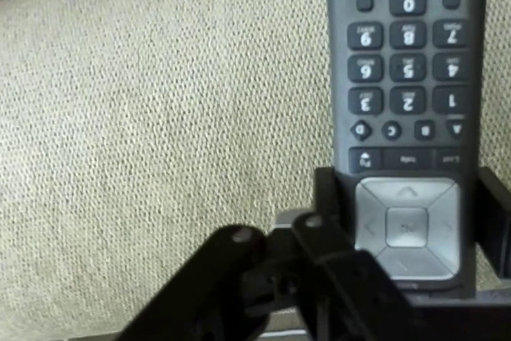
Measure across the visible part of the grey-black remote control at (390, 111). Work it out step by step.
Physical span ≈ 4.6 cm
Edges: (332, 114), (480, 107)
Span in pixels = √((480 - 332)² + (114 - 107)²) = 148 px
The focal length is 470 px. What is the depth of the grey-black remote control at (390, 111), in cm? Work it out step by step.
Distance from the camera = focal length × physical span / span in pixels = 470 × 4.6 / 148 = 14.6 cm
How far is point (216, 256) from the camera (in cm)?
10.8
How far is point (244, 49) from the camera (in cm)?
26.2
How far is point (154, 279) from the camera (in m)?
0.288
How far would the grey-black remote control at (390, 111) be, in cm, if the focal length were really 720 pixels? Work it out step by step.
Distance from the camera = focal length × physical span / span in pixels = 720 × 4.6 / 148 = 22.4 cm
